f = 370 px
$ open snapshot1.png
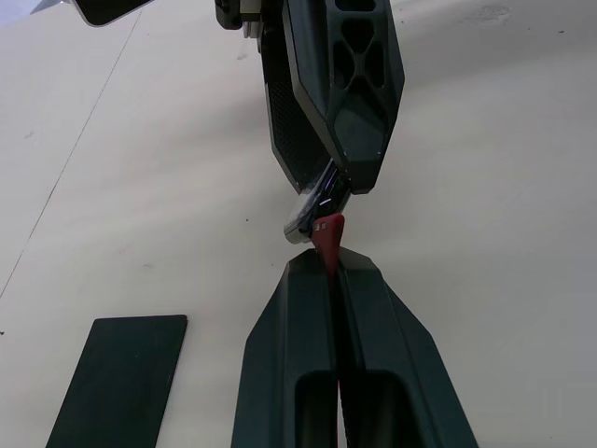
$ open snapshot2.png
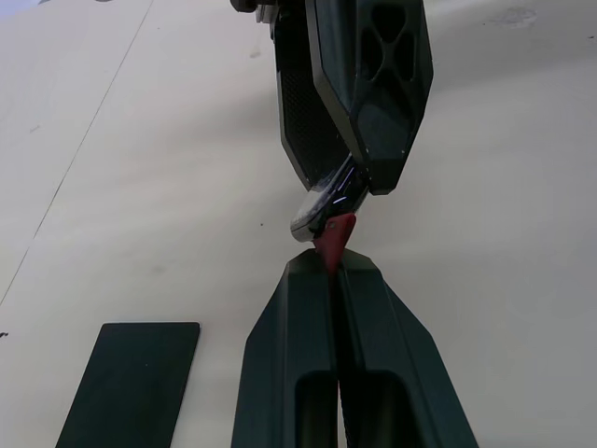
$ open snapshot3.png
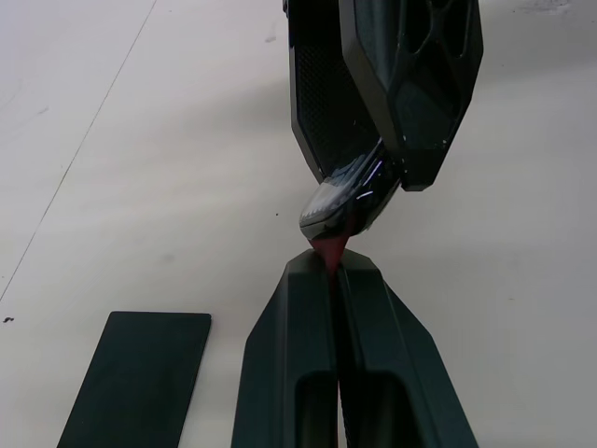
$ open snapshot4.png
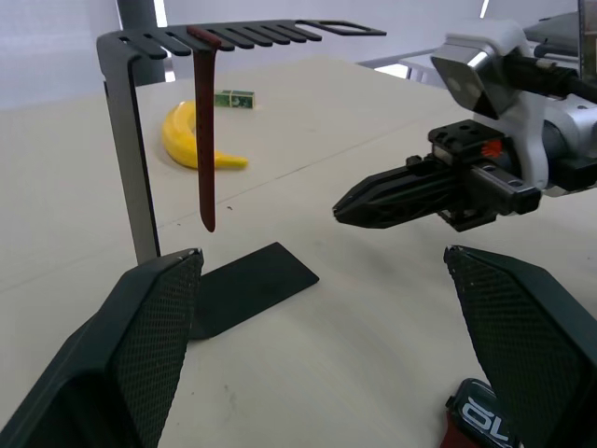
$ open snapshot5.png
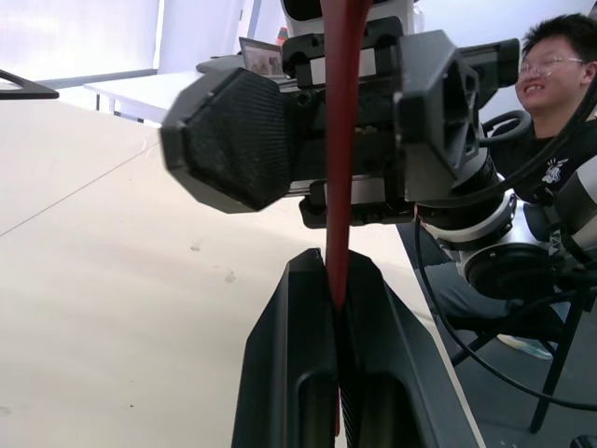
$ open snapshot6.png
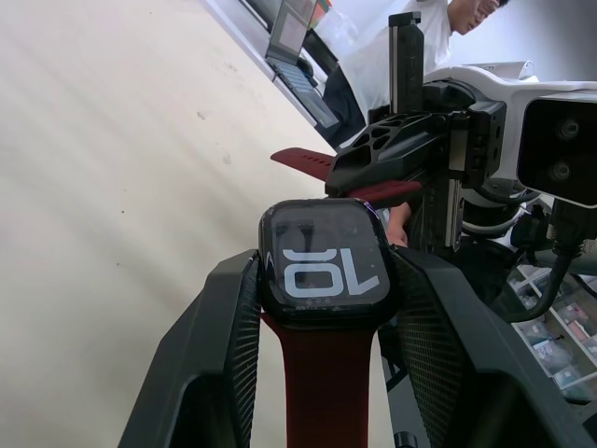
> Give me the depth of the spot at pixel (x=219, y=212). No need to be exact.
26 centimeters
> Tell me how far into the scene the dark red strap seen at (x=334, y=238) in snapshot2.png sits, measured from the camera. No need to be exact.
8 centimeters
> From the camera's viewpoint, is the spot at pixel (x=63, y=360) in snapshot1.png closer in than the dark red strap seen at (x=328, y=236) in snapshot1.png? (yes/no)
no
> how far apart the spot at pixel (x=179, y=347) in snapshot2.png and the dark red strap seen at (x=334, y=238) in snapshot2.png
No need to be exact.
11 centimeters
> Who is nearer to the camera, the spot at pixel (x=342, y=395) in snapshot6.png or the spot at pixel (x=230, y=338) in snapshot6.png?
the spot at pixel (x=230, y=338) in snapshot6.png
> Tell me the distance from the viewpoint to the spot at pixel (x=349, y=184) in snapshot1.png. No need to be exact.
9 centimeters
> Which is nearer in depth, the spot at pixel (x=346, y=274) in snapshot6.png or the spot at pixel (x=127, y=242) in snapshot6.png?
the spot at pixel (x=346, y=274) in snapshot6.png
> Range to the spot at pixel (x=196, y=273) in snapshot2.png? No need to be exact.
19 centimeters
